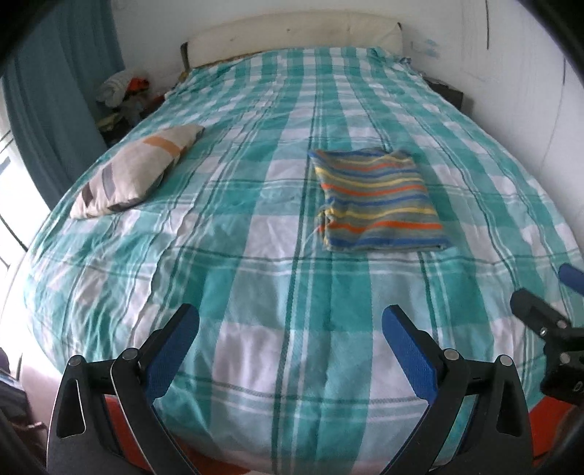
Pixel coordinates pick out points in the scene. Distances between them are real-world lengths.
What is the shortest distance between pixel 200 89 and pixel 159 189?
1.332 metres

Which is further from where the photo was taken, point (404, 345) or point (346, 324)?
point (346, 324)

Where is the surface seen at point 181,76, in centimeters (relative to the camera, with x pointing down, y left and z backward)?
(-145.8, 95.3, -137.8)

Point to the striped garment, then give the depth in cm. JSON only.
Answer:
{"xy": [380, 203], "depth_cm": 29.3}

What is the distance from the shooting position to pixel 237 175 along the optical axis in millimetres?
421

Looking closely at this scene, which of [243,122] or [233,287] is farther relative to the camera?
[243,122]

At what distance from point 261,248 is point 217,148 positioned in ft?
1.261

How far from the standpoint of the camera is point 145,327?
218 mm

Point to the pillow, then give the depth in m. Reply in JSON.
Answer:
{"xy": [135, 172], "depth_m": 0.403}

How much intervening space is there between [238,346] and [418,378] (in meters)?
0.183

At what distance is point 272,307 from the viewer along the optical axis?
233 mm

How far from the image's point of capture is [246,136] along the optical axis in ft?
1.819

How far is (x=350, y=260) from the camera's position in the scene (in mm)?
265

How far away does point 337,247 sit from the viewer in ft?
0.846

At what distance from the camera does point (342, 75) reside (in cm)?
107.5

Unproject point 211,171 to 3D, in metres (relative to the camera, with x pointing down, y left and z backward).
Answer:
(-0.159, 0.174, -0.450)

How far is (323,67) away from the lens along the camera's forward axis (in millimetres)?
1102

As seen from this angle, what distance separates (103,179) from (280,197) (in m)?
0.475

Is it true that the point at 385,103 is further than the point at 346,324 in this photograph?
Yes
